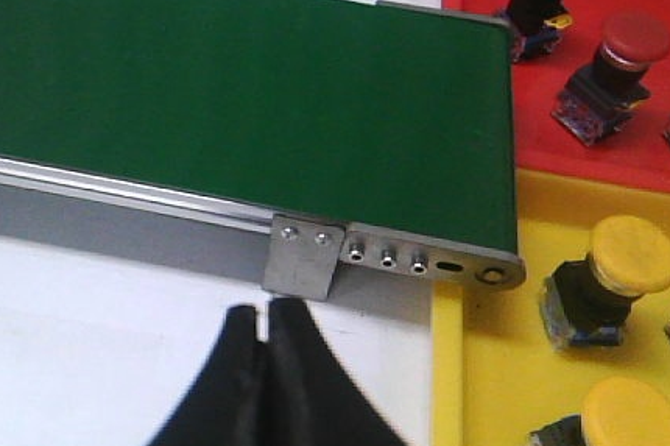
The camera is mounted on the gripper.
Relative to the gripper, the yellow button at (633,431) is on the right.
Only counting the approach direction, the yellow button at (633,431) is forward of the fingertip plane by 13.5 cm.
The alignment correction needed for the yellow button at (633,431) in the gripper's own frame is 13.4 cm right and 12.6 cm down.
